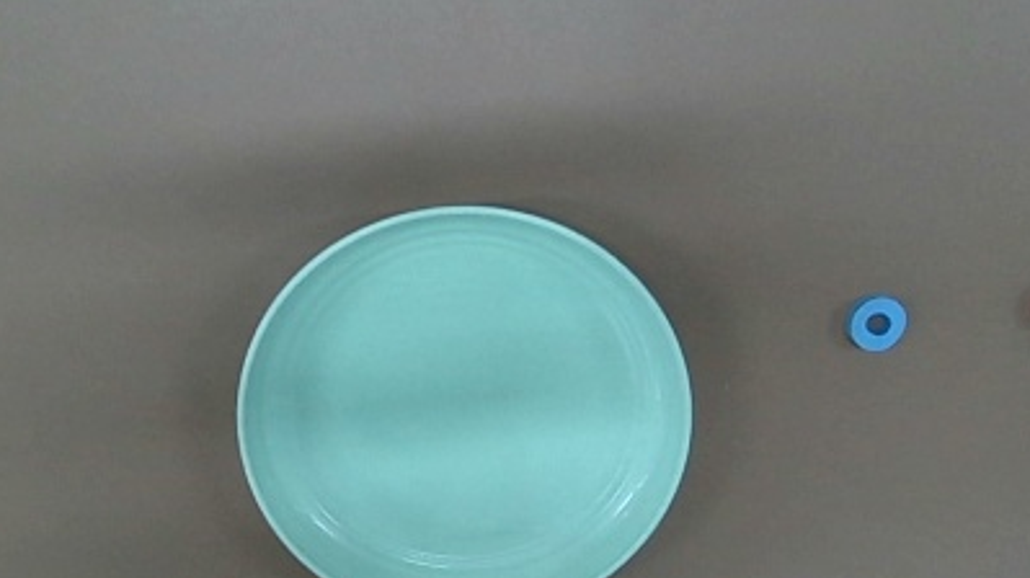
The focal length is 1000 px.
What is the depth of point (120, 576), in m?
0.486
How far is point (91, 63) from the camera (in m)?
0.410
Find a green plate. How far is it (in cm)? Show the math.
Pixel: (468, 416)
Edge pixels: (238, 415), (690, 415)
Apparent span = 690 - 238 = 452 px
Physical span: about 19.6 cm
Distance = focal length * physical span / apparent span = 1000 * 19.6 / 452 = 43.4 cm
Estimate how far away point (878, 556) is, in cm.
48.7
